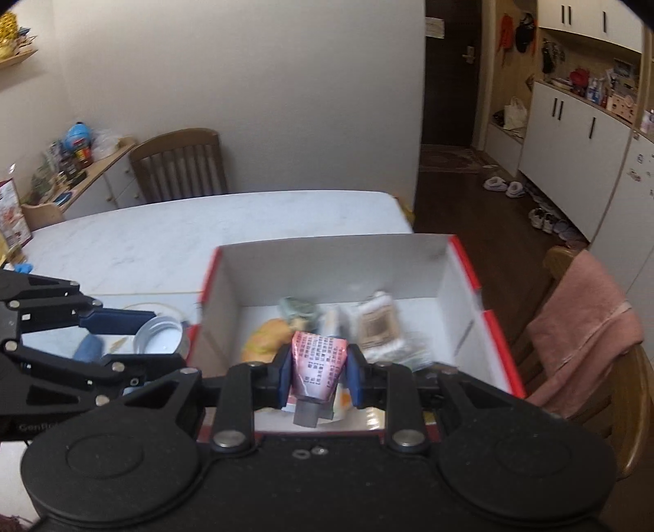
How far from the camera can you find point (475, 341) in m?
0.273

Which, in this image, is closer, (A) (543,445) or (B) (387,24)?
(A) (543,445)

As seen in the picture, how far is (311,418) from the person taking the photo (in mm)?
123

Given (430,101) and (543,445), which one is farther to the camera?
(430,101)

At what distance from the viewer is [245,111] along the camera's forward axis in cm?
111.0

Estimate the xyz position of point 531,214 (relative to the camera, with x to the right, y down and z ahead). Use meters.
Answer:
(1.527, -0.473, 1.794)

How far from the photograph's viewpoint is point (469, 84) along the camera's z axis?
223.9cm

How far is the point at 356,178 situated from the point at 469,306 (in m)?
1.180

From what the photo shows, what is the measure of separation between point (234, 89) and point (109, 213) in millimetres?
729

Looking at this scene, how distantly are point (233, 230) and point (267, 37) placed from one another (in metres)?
0.908

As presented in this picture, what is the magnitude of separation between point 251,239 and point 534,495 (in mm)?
536

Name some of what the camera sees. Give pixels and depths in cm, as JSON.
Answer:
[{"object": "pink printed tube", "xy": [318, 368], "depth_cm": 12.9}]

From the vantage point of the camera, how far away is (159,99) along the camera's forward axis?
1.012 metres

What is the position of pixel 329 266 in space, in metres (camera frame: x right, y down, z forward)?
(0.010, -0.016, 0.368)

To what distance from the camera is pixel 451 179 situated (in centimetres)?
226.9

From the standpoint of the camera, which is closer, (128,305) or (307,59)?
(128,305)

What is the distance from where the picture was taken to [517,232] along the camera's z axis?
5.706 ft

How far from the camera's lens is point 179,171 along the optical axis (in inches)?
48.10
